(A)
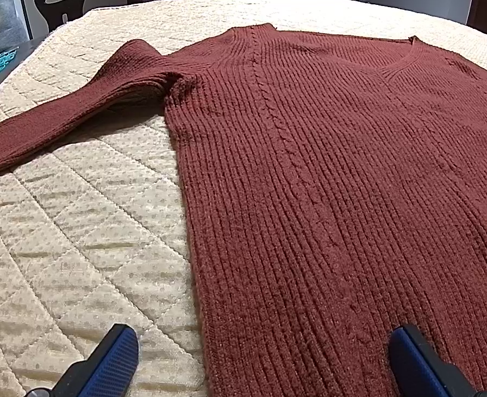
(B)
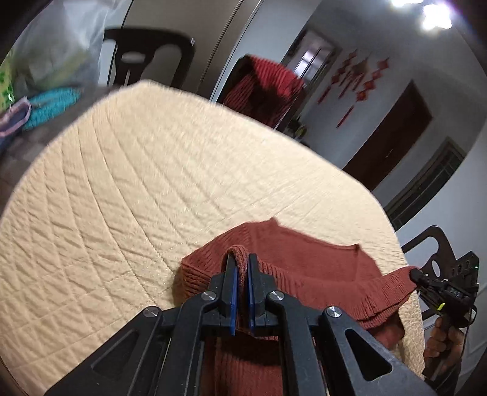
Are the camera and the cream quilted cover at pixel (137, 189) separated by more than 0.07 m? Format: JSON {"answer": true}
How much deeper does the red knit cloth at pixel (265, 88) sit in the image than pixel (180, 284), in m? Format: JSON {"answer_m": 0.59}
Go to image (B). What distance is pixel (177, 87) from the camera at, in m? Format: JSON {"answer_m": 0.48}
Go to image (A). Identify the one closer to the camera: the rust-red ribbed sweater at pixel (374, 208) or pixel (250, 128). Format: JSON {"answer": "rust-red ribbed sweater at pixel (374, 208)"}
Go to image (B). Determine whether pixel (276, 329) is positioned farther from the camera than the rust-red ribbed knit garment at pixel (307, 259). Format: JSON {"answer": false}
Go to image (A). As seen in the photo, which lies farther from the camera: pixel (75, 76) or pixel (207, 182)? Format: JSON {"answer": "pixel (75, 76)"}
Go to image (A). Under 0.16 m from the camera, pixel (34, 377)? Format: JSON {"answer": true}
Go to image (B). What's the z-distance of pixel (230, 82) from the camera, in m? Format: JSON {"answer_m": 0.78}
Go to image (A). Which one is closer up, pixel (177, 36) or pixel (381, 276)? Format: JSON {"answer": "pixel (381, 276)"}
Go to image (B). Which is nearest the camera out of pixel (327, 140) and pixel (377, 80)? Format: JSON {"answer": "pixel (377, 80)"}
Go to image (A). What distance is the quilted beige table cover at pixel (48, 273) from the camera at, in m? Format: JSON {"answer_m": 0.14}
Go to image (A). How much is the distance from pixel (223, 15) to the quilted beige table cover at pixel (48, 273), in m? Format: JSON {"answer_m": 0.44}
